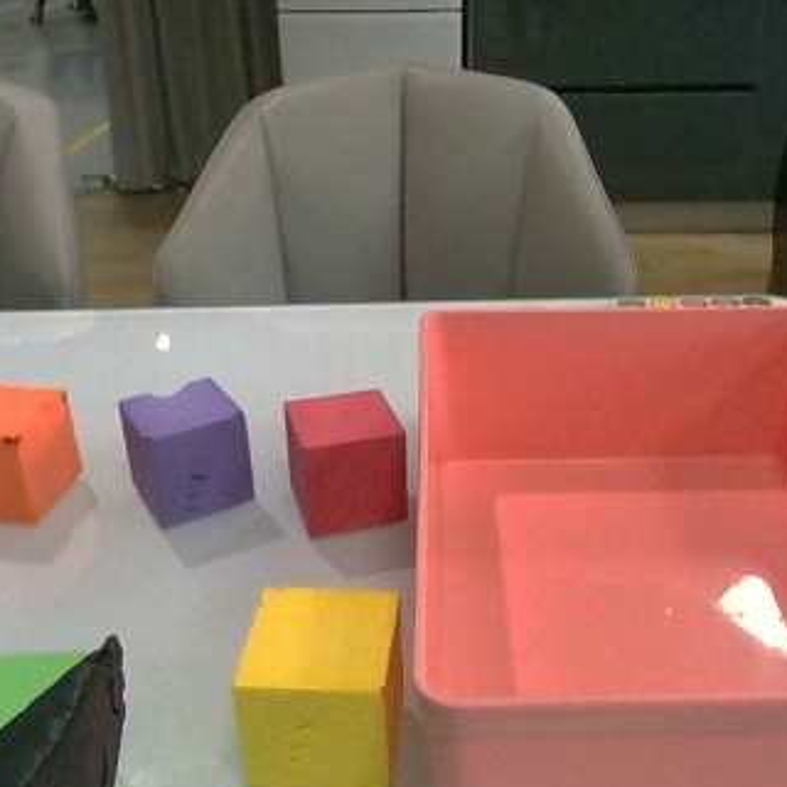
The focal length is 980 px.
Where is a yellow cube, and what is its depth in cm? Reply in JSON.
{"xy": [318, 687], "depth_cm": 37.5}
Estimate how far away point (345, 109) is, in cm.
104.6
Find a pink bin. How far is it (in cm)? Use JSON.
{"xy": [707, 547], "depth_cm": 54.9}
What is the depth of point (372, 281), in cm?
109.7
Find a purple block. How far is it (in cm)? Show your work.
Position in the image: (188, 441)
Edges: (174, 394), (206, 515)
Size in pixels = sqrt((206 - 174)**2 + (515 - 394)**2) = 125 px
Real size ~ 7.5 cm
Depth = focal length * real size / size in pixels = 980 * 7.5 / 125 = 58.8 cm
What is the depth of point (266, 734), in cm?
38.9
